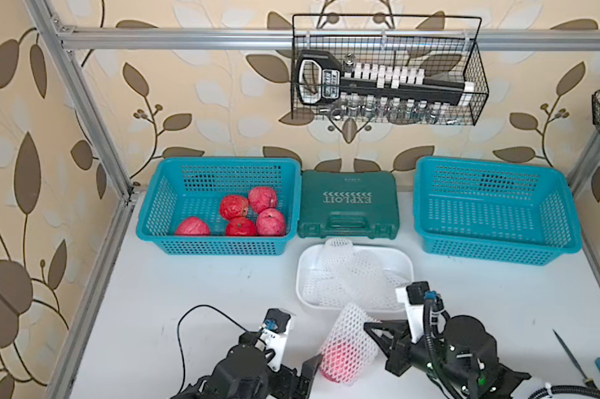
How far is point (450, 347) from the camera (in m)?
0.65
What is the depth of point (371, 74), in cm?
83.5
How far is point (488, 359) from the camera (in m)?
0.65
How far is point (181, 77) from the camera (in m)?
1.02
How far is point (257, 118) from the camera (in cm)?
109.9
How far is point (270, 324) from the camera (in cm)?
69.9
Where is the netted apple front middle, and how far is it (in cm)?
(234, 206), 112.0 cm
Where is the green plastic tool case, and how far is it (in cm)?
(333, 204), 114.0 cm
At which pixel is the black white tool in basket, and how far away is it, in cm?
(353, 89), 87.1 cm
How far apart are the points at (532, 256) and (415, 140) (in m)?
0.38
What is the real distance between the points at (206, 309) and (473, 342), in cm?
38.5
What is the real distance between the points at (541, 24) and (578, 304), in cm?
57.9
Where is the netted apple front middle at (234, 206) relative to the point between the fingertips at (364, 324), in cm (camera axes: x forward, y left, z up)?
29.9, 28.3, 22.6
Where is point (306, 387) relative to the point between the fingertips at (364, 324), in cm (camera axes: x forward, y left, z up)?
-8.8, 10.0, -8.2
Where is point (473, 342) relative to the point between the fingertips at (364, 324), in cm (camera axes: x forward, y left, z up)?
-17.6, -13.2, 1.0
